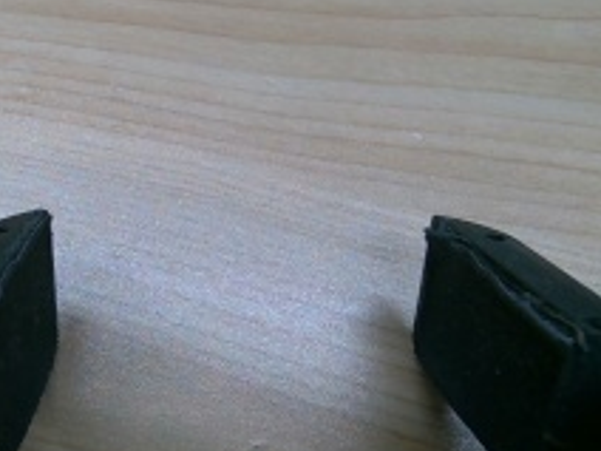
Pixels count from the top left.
Pixel <386, 199> lies at roughly 0.126 meters from the camera.
Between pixel <222, 248> and pixel <596, 378>, the one lying at greater depth is pixel <222, 248>.
Between pixel <43, 370> and pixel <242, 268>, the one more in the foreground is pixel <43, 370>.
In camera coordinates, pixel <228, 424> has a depth of 0.099 meters.
Measured from the camera, pixel <457, 21> is 0.154 meters away.
